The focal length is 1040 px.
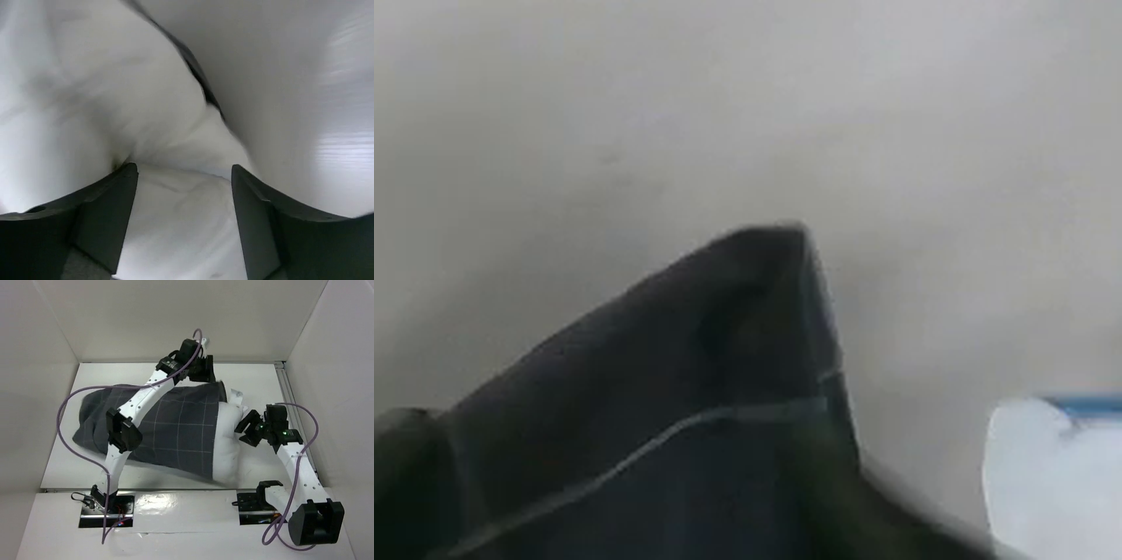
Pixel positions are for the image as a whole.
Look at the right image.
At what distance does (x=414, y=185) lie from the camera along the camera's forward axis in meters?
0.341

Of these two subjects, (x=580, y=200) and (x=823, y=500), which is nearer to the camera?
(x=823, y=500)

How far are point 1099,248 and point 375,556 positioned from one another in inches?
17.74

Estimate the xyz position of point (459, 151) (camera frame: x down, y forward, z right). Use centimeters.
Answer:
(-4.4, 35.0, -10.0)

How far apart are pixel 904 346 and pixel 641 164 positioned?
14.0 centimetres

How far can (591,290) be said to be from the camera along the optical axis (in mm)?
372

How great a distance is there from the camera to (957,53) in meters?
0.461

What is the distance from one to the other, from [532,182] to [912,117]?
172 millimetres

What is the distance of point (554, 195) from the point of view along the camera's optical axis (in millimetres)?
366

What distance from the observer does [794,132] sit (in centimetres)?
41.7

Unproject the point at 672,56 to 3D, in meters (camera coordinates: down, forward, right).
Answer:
(-0.084, 0.392, -0.029)

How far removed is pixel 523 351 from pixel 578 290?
3.0 centimetres

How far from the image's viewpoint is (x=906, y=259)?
0.444 meters

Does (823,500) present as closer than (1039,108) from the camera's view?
Yes

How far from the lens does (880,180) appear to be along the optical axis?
43.8cm

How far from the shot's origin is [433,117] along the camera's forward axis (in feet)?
1.133
